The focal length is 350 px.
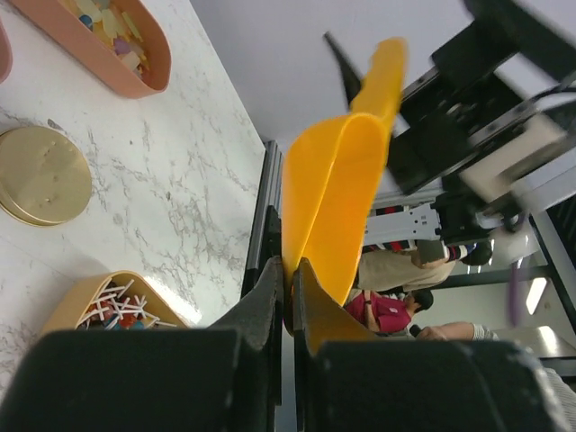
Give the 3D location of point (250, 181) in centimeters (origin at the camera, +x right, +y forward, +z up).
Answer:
(-8.8, 73.0, 7.4)

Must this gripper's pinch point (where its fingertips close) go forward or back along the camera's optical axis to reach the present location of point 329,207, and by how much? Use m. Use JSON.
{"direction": "forward", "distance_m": 0.038}

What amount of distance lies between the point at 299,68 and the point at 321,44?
0.071m

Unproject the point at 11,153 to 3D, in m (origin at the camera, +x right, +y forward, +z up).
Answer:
(-0.216, 0.268, 0.049)

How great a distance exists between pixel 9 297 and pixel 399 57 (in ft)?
1.072

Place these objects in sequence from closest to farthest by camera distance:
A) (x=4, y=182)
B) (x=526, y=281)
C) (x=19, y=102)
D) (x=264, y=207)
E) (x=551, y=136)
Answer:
(x=551, y=136)
(x=4, y=182)
(x=19, y=102)
(x=264, y=207)
(x=526, y=281)

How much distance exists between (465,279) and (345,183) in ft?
12.246

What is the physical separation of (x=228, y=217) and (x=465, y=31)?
444 mm

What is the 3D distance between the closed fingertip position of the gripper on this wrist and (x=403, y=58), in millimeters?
165

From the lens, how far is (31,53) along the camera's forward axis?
0.309 meters

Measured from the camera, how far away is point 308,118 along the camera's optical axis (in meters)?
0.862

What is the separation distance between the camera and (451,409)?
2.9 cm

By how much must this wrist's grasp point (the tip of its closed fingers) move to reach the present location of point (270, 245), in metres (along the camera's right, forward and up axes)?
(-0.045, 0.580, -0.039)

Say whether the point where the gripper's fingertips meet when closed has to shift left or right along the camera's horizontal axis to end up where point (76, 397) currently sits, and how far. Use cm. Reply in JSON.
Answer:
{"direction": "left", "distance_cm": 1.7}

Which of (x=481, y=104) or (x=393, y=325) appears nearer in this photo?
(x=481, y=104)

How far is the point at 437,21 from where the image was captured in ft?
2.174

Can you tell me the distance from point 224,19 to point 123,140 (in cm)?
42.0

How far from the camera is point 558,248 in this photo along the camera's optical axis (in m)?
3.160

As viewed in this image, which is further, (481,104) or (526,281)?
(526,281)

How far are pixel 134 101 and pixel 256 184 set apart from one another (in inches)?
14.12

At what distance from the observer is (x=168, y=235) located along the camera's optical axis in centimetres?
44.9

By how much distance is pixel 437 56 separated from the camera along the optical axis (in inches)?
11.08

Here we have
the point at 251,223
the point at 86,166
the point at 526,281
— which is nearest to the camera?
the point at 86,166

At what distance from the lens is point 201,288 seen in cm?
50.0

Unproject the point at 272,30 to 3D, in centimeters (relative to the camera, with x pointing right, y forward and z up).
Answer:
(-4.2, 69.9, 37.3)

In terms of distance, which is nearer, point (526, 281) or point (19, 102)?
point (19, 102)

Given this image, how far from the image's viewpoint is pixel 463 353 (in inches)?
1.29
